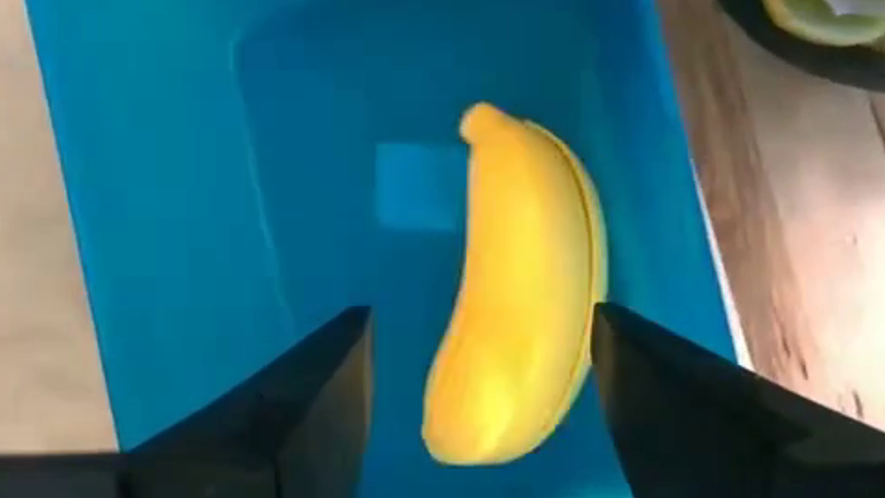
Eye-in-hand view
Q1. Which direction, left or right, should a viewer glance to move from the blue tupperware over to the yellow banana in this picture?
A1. Right

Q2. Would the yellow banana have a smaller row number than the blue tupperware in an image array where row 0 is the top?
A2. No

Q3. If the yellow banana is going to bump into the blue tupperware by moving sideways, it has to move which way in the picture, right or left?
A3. Left

